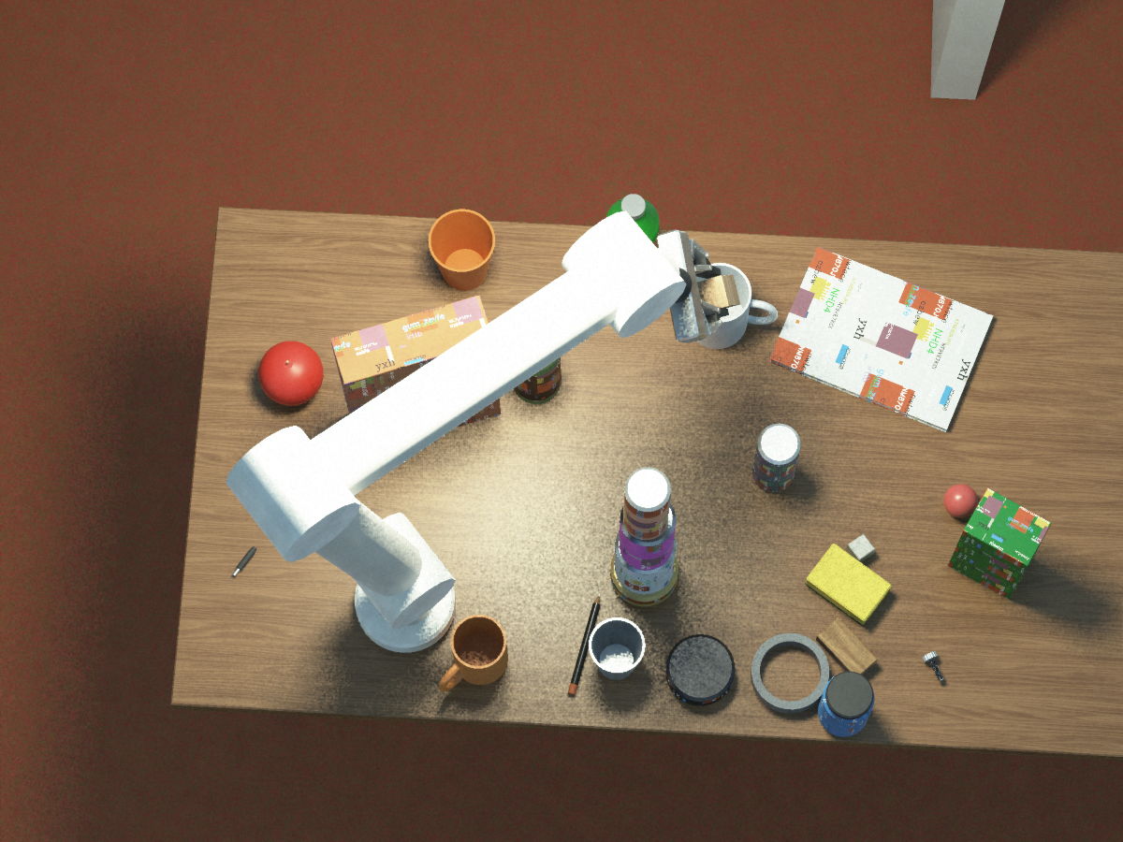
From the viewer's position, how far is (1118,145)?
494.2 centimetres

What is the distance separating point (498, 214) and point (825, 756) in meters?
0.99

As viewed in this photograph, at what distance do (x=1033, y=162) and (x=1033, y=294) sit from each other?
92.0cm

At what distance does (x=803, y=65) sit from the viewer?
4986mm

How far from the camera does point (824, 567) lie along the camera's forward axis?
12.871 ft

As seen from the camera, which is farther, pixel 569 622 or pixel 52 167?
pixel 52 167

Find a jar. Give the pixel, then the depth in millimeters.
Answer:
(846,704), 3789 millimeters

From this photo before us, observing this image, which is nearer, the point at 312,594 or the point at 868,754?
the point at 312,594

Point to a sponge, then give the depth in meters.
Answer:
[848,584], 3.916 meters

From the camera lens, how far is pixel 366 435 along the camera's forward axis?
3.25 metres

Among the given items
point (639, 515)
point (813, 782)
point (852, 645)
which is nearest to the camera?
point (639, 515)

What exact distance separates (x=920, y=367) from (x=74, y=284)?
1504mm

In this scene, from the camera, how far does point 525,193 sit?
4927 millimetres

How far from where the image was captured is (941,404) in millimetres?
4001

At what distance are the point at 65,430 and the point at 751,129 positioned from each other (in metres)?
1.17

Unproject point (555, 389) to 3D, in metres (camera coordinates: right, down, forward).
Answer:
(-0.008, -0.040, 3.999)

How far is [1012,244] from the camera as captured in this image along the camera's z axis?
16.060 feet

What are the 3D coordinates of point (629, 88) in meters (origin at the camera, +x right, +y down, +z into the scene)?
(0.107, -0.527, 4.977)

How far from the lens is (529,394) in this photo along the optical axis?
156.79 inches
